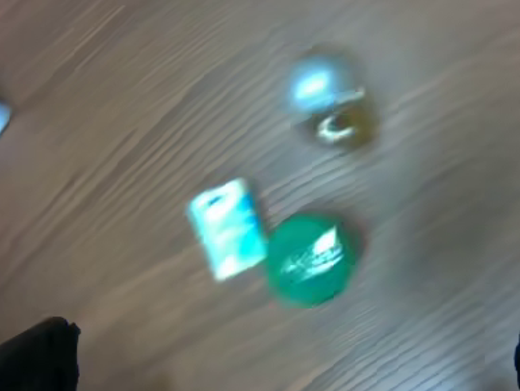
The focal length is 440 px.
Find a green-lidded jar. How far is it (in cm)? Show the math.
Position in the image: (314, 256)
Edges: (305, 306), (318, 213)
Span in pixels = √((318 − 305)² + (306 − 213)²) = 94 px
Real span ≈ 6.7 cm
Depth = focal length × real span ÷ span in pixels = 440 × 6.7 ÷ 94 = 31.4 cm
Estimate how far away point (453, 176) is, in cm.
37.2
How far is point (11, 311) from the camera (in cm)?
45.5
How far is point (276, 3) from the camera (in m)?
0.39
